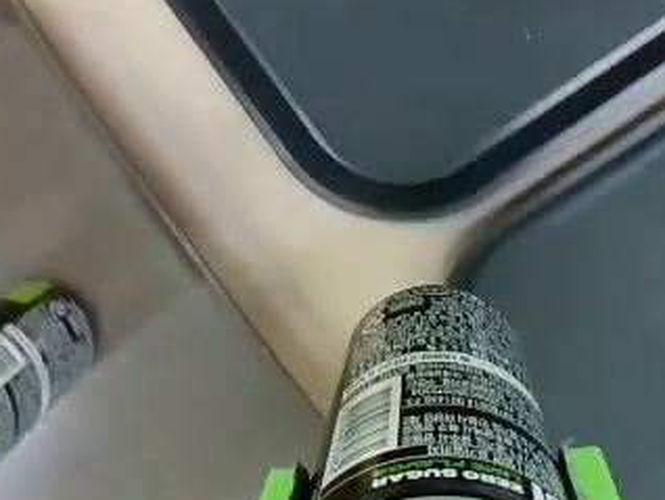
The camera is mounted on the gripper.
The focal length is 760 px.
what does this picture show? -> it shows a dark printed can between green gripper tips, in front of dark panels with rounded corners and a beige strip.
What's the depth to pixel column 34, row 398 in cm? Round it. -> Somewhere near 28 centimeters.
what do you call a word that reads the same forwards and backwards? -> a palindrome
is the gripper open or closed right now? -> partly open, around a can
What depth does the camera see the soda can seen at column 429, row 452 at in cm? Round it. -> I'd say 14 centimeters.
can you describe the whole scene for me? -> a black can covered in small pale print sits between two bright green gripper tips at the bottom of the photo. behind it are dark panels with rounded corners, set next to a beige strip and a shiny greyish surface. at the left edge there's what looks like a reflection of the can, or another similar one.
